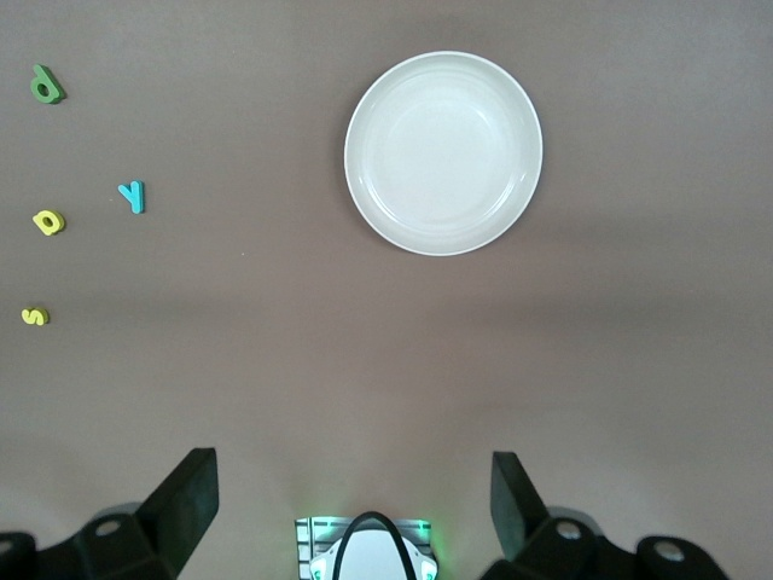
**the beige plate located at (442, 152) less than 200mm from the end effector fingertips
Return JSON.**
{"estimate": false}

